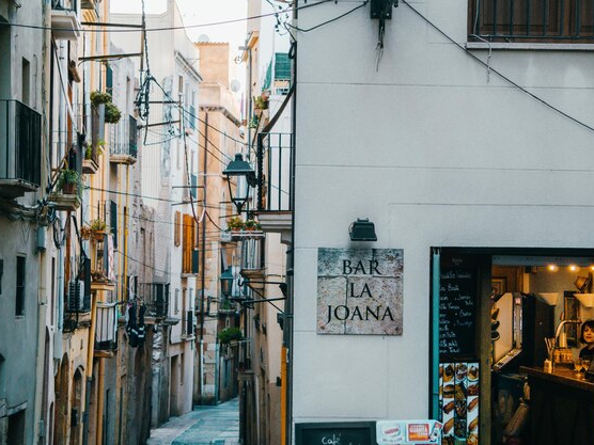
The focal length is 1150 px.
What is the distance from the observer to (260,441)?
3088 cm

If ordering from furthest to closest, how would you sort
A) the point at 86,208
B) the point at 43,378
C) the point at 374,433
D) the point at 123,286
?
1. the point at 123,286
2. the point at 86,208
3. the point at 43,378
4. the point at 374,433

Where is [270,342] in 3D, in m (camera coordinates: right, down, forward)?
(-0.65, 2.95, 28.43)

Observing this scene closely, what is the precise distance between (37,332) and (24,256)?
6.50 feet

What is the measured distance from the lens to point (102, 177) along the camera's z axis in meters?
31.5

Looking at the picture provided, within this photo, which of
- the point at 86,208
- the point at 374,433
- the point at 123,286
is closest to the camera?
the point at 374,433

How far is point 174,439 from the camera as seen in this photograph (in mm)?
39970

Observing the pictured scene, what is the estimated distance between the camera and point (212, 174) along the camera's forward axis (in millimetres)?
64662

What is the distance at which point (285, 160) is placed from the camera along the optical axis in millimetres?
20549

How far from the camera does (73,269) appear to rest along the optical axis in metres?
25.7

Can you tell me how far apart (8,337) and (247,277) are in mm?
14000

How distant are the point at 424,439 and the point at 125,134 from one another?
2643cm

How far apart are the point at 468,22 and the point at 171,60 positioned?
39.4 m

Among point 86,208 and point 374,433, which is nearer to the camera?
point 374,433

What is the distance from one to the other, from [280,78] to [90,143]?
491 cm

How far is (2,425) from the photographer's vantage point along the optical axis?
54.2ft

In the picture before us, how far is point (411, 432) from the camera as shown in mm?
10172

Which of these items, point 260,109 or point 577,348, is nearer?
point 577,348

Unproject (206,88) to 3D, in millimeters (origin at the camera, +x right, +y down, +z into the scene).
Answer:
(-5299, -7902, 67604)

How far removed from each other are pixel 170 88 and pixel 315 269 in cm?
3945

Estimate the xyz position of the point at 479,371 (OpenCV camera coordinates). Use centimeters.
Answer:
(183, 151, 1158)

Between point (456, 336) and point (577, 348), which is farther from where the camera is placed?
point (577, 348)

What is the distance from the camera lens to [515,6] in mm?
11071
